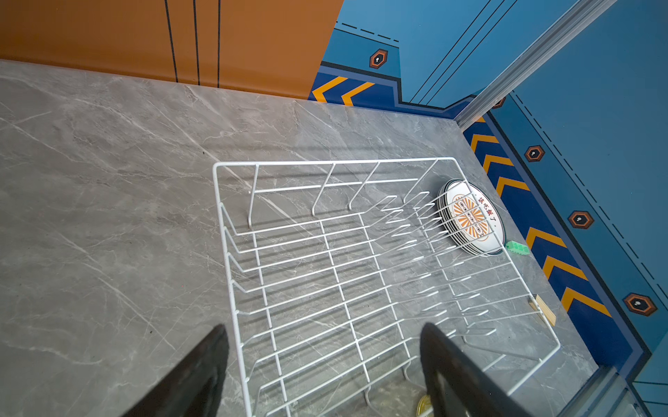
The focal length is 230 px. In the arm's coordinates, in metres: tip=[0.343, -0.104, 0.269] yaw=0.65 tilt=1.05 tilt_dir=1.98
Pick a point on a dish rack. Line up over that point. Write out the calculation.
Dish rack: pixel (346, 265)
Going straight down, the gripper lands at: (247, 350)
Gap right in the image: about 0.145 m
Gap up in the image: about 0.116 m
Image right, in the arm's axes = (cos(yaw), sin(yaw)) = (cos(0.65), sin(0.65)) = (0.796, 0.605)
Image up, in the arm's axes = (-sin(yaw), cos(yaw)) = (-0.605, 0.796)
Move = gap right * image right + gap up * image up = 0.145 * (0.796, 0.605) + 0.116 * (-0.605, 0.796) = (0.045, 0.180) m
Target = tip + move = (0.343, -0.104) + (0.045, 0.180) = (0.388, 0.076) m
Length of the move = sqrt(0.045^2 + 0.180^2) = 0.186 m
Lined up already (within 0.02 m)? 0.186 >= 0.02, so no
